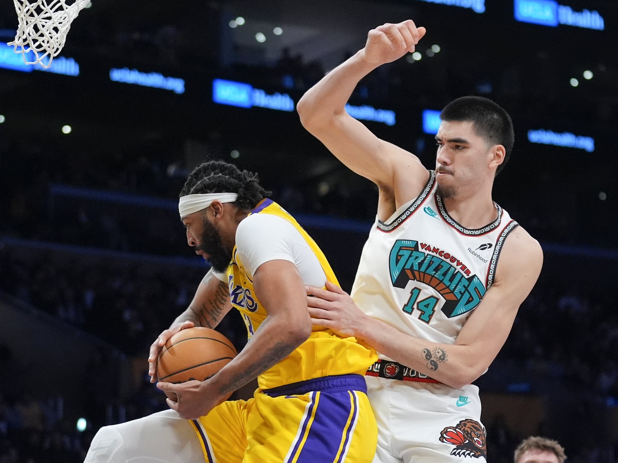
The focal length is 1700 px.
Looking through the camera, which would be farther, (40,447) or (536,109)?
(536,109)

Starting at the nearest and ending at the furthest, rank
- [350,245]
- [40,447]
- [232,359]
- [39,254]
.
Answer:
1. [232,359]
2. [40,447]
3. [39,254]
4. [350,245]

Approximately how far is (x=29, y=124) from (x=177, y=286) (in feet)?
46.0

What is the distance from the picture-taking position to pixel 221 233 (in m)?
7.42

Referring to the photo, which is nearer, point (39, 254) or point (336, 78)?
point (336, 78)

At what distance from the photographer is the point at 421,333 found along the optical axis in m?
7.80

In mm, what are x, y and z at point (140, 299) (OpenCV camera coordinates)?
(-3005, 1204, 30258)

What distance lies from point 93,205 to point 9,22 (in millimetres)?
5393

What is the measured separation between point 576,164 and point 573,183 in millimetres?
6561

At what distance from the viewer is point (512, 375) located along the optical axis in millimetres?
34027

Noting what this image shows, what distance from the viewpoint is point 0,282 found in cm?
2899

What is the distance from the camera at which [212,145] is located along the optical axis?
43980mm

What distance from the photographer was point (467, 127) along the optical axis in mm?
8028

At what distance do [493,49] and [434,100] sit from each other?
8.11m

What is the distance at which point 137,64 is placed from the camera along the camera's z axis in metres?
35.6

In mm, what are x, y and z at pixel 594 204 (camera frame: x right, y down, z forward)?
(8618, -820, 51241)

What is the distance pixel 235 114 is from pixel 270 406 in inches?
1243

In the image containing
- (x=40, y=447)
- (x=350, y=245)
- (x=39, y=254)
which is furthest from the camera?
(x=350, y=245)

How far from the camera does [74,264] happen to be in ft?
105

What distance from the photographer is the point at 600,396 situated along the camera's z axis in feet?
112

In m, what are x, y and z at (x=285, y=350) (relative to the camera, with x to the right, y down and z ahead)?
(-0.09, 0.46, 6.59)

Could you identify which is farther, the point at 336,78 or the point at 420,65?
the point at 420,65

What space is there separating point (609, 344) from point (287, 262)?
31.5 metres
